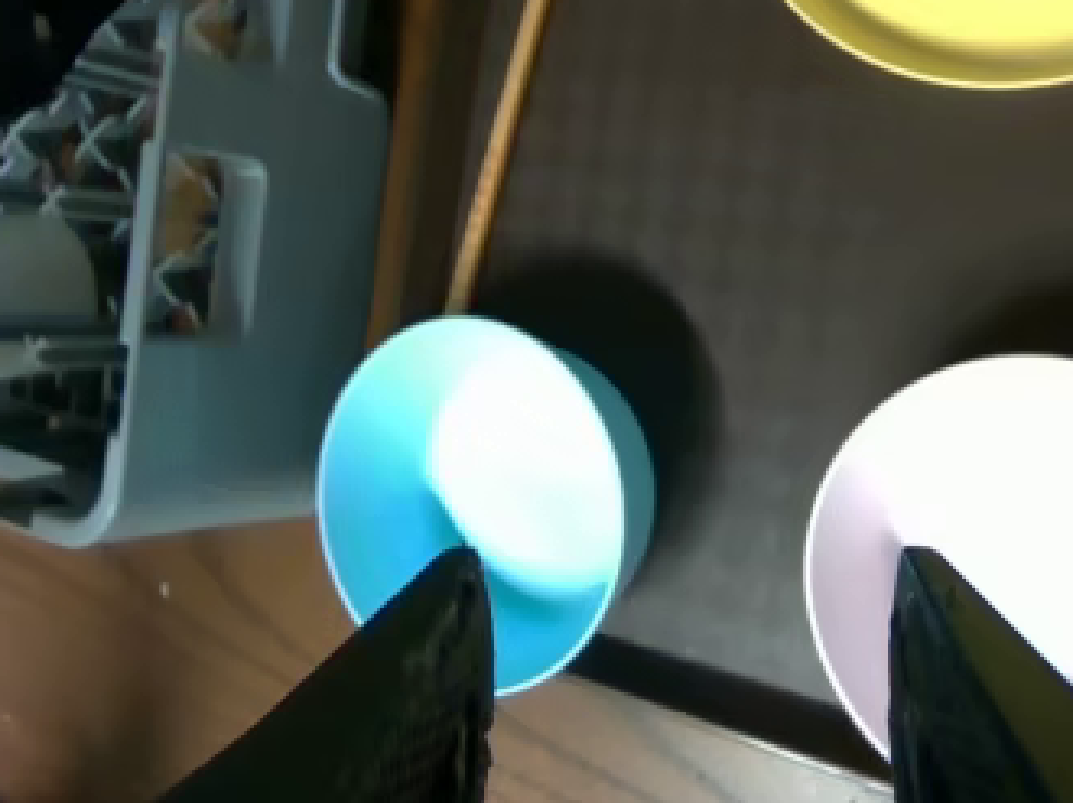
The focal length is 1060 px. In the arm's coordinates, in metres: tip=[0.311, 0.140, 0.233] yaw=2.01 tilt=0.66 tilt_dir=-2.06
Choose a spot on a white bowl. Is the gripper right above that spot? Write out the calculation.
White bowl: at (1029, 466)
Where the gripper would land: (1012, 444)
Gap right in the image ≈ 0.003 m
Gap up in the image ≈ -0.007 m
Image right, in the arm's axes = (cos(yaw), sin(yaw)) = (cos(2.01), sin(2.01)) = (-0.425, 0.905)
Image up, in the arm's axes = (-sin(yaw), cos(yaw)) = (-0.905, -0.425)
Move = gap right × image right + gap up × image up = 0.003 × (-0.425, 0.905) + (-0.007) × (-0.905, -0.425) = (0.005, 0.006) m
Goal = tip + move = (0.311, 0.140) + (0.005, 0.006) = (0.316, 0.146) m
Distance to move = √(0.005² + 0.006²) = 0.008 m
Lined up (within 0.02 m)? 0.008 < 0.02, so yes
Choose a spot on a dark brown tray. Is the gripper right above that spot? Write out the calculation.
Dark brown tray: at (798, 225)
Where the gripper would land: (1012, 444)
Gap right in the image ≈ -0.068 m
Gap up in the image ≈ 0.065 m
Image right, in the arm's axes = (cos(yaw), sin(yaw)) = (cos(2.01), sin(2.01)) = (-0.425, 0.905)
Image up, in the arm's axes = (-sin(yaw), cos(yaw)) = (-0.905, -0.425)
Move = gap right × image right + gap up × image up = -0.068 × (-0.425, 0.905) + 0.065 × (-0.905, -0.425) = (-0.030, -0.089) m
Goal = tip + move = (0.311, 0.140) + (-0.030, -0.089) = (0.281, 0.051) m
Distance to move = √((-0.030)² + (-0.089)²) = 0.094 m
Lined up (within 0.02 m)? 0.094 ≥ 0.02, so no
